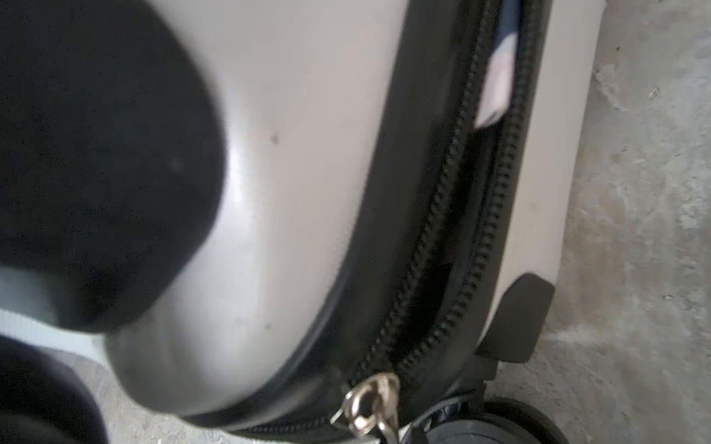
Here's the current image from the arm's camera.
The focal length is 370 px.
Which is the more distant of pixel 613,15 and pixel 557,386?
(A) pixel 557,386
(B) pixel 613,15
(B) pixel 613,15
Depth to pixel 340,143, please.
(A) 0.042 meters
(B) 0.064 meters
(B) 0.064 meters
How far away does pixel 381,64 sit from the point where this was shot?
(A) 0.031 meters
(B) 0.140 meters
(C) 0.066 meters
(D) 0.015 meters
(C) 0.066 meters
